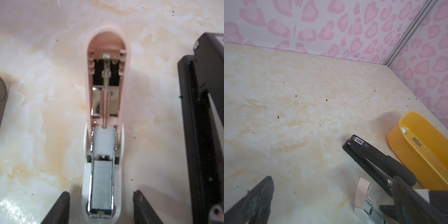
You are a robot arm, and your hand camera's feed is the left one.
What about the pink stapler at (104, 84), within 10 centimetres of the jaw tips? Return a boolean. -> true
